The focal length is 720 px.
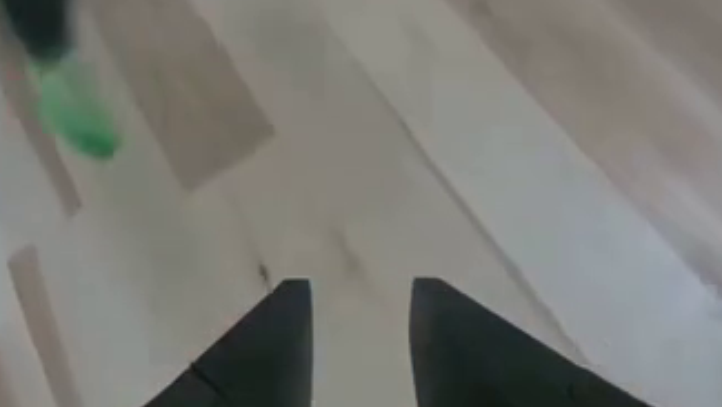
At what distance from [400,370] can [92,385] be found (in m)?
0.124

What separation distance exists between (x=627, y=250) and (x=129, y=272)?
0.189m

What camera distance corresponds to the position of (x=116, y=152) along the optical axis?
0.317 metres

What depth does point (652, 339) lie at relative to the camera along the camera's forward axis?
238 mm

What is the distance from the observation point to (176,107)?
1.039 feet

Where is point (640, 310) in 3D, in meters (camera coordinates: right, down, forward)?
(0.089, 0.034, 0.242)

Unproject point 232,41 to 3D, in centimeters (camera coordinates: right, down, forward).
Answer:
(-5.8, -7.3, 32.2)

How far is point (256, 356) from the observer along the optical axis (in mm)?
78

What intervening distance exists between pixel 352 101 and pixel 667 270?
131mm

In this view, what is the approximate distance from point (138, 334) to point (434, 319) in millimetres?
216

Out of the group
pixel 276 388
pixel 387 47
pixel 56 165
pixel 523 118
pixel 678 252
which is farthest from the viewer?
pixel 56 165

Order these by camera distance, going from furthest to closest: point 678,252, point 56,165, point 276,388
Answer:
point 56,165
point 678,252
point 276,388

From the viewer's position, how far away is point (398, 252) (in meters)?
0.268

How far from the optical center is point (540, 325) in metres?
0.248

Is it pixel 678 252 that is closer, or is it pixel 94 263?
pixel 678 252

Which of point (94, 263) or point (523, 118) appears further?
point (94, 263)

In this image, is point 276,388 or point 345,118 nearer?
point 276,388

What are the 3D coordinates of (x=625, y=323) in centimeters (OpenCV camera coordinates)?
(8.4, 3.8, 24.2)

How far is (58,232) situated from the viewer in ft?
1.018

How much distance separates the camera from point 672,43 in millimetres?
270

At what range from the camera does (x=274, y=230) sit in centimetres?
28.4

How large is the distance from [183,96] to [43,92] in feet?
0.259

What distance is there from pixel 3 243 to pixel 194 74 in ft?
0.380
